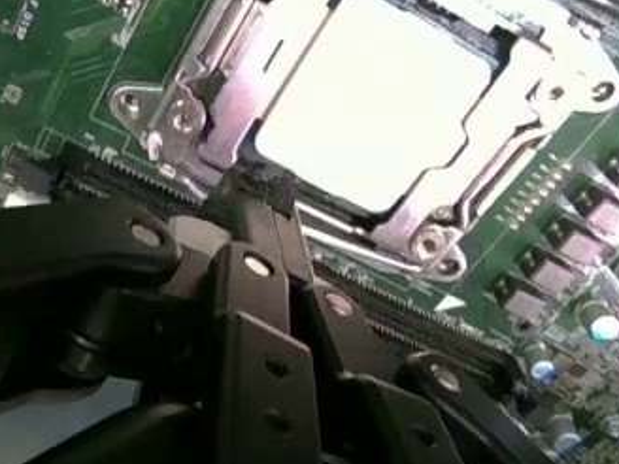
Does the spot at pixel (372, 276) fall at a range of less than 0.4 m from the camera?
yep
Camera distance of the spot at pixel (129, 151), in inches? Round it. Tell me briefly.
Measured from the camera, the spot at pixel (129, 151) is 7 in away.
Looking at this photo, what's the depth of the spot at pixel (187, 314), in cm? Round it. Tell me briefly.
The distance from the camera to the spot at pixel (187, 314) is 11 cm.
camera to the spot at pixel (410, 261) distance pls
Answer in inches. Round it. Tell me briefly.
From the viewpoint of this photo, the spot at pixel (410, 261) is 8 in away.
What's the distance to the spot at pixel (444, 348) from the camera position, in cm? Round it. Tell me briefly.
The depth of the spot at pixel (444, 348) is 22 cm.
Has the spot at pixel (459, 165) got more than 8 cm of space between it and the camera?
yep
